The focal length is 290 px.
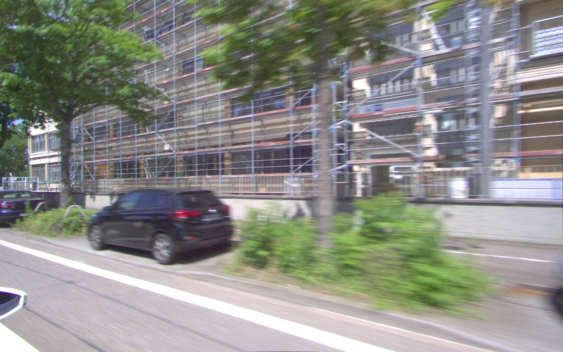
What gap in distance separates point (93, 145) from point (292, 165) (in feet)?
87.1

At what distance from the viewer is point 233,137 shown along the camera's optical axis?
2274 cm

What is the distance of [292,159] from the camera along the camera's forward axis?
18151mm

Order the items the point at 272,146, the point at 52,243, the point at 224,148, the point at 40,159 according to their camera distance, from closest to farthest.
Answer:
the point at 52,243, the point at 272,146, the point at 224,148, the point at 40,159

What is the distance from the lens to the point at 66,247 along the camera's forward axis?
24.5 feet

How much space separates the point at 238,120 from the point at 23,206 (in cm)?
1287

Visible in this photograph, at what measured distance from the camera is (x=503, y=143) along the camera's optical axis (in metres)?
10.9

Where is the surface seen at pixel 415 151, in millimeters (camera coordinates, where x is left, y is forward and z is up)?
(-6019, 12911, 1284)

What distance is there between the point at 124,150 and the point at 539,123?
33.3 metres

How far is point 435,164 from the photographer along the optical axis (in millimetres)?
12568

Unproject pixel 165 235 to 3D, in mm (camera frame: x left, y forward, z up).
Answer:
(2268, 5617, -1015)

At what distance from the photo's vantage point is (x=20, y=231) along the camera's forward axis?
9.30 metres

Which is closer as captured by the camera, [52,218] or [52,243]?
[52,243]

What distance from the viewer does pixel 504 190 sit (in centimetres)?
806

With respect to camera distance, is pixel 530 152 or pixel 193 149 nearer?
pixel 530 152

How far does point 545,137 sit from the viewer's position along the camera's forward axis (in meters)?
9.60

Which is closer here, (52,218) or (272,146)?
(52,218)

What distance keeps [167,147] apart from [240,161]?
25.5 feet

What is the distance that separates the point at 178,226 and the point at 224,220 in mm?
1201

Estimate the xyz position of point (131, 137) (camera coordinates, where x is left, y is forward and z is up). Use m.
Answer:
(14.64, 27.97, 4.13)

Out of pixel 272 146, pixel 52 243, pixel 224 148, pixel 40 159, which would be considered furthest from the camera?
pixel 40 159

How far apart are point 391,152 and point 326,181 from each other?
982 cm

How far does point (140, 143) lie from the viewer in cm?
2957
